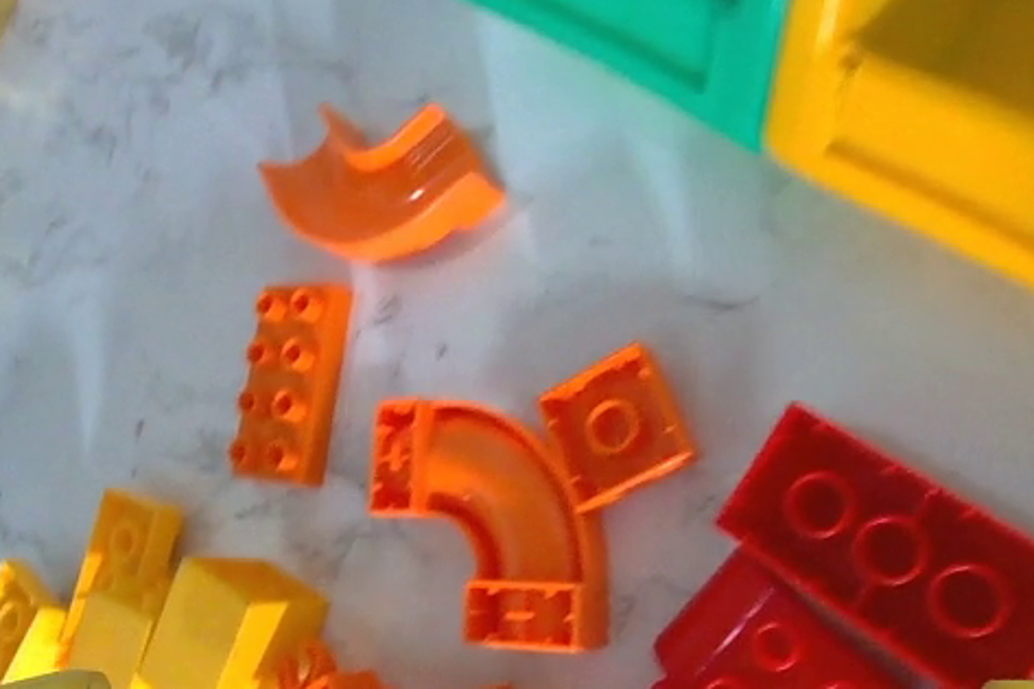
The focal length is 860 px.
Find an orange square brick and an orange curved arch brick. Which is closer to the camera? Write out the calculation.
Orange square brick: at (615, 425), depth ≈ 21.2 cm
Orange curved arch brick: at (368, 202), depth ≈ 26.2 cm
Comparison: 21.2 < 26.2
Answer: orange square brick
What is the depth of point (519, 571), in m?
0.215
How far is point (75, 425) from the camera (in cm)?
33.5
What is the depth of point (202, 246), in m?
0.319
